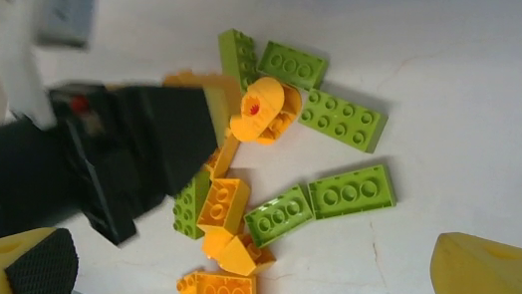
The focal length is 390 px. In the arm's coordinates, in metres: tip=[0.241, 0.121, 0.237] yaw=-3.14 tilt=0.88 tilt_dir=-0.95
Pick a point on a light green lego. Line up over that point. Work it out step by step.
Light green lego: pixel (353, 125)
Going straight down, the gripper lands at: (434, 212)
Offset right in the image: about -0.049 m
Offset up in the image: about 0.064 m
Image right, in the arm's axes = (cos(yaw), sin(yaw)) = (cos(-3.14), sin(-3.14)) = (-1.000, -0.002)
Image up, in the arm's axes = (-sin(yaw), cos(yaw)) = (0.002, -1.000)
Move = offset right * image right + offset up * image up = -0.049 * (-1.000, -0.002) + 0.064 * (0.002, -1.000) = (0.049, -0.064) m
New position = tip + move = (0.241, 0.121) + (0.049, -0.064) = (0.290, 0.057) m
Distance to move = sqrt(0.049^2 + (-0.064)^2) = 0.081 m
Lined up already (within 0.02 m)? 0.081 >= 0.02, so no
